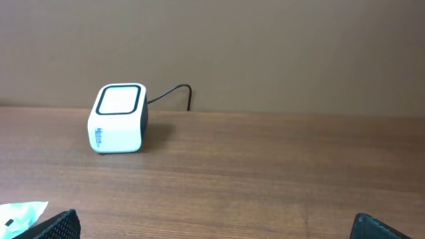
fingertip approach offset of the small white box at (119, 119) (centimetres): 35.8
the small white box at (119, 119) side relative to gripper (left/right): left
